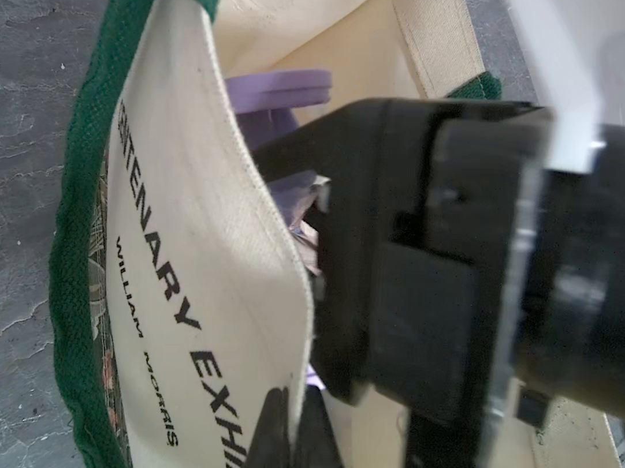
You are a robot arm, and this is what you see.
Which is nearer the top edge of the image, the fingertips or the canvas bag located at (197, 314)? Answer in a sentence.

The canvas bag located at (197, 314) is nearer the top of the image than the fingertips.

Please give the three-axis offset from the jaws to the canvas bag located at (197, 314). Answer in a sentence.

The displacement from the fingertips to the canvas bag located at (197, 314) in the end-effector frame is 26 millimeters to the left, 16 millimeters up and 16 millimeters forward.

